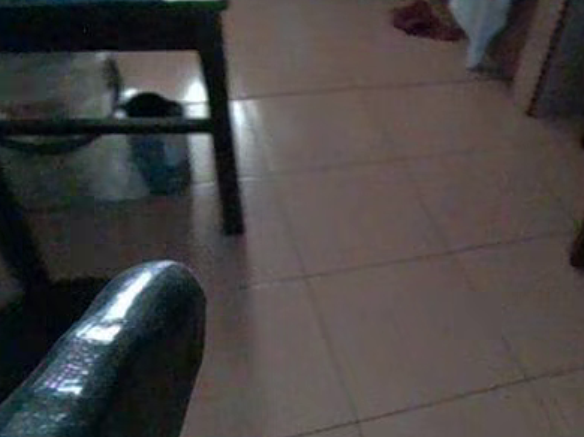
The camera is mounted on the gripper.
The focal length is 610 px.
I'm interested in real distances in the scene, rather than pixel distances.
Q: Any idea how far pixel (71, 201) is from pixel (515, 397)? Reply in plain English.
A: Between pixel (71, 201) and pixel (515, 397), the distance is 77.1 cm.
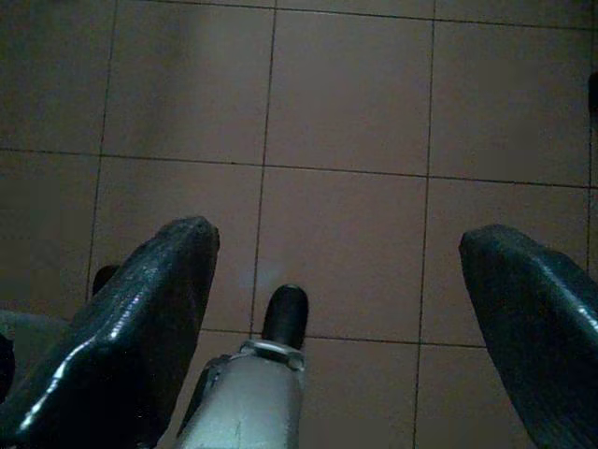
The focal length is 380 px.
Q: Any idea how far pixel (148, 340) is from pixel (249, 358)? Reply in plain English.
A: Between pixel (148, 340) and pixel (249, 358), the distance is 25.0 cm.
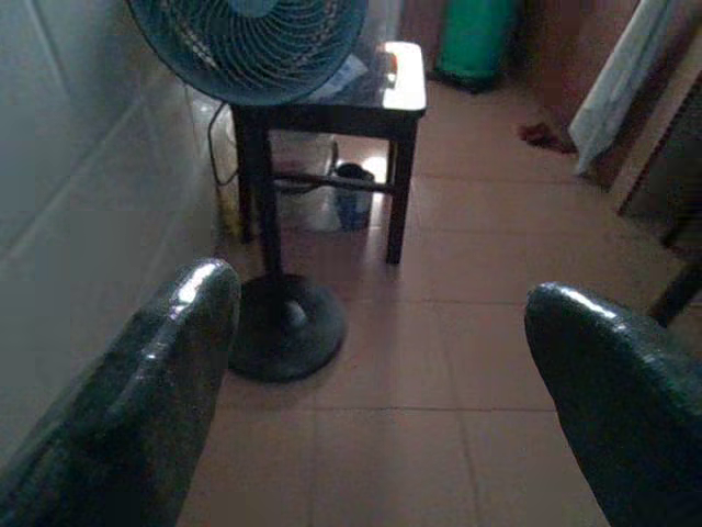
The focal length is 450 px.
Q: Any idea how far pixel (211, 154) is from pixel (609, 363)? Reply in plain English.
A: Between pixel (211, 154) and pixel (609, 363), the distance is 94.6 cm.
